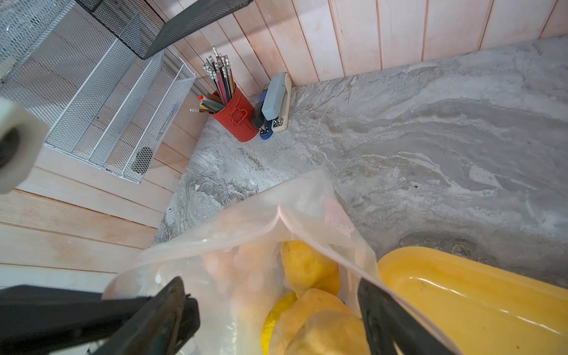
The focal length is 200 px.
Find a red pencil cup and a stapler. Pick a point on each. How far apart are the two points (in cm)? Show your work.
Red pencil cup: pixel (233, 116), depth ≈ 48.5 cm
Stapler: pixel (277, 100), depth ≈ 47.4 cm
Difference across the image ≈ 11.0 cm
Depth difference = 48.5 - 47.4 = 1.1 cm
Total distance = sqrt(difference across the image^2 + depth difference^2) = sqrt(11.0^2 + 1.1^2) = 11.1 cm
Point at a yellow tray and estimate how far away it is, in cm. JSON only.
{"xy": [500, 312], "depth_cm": 21.0}
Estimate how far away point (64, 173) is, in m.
0.48
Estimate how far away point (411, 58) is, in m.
0.39
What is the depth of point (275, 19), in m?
0.43
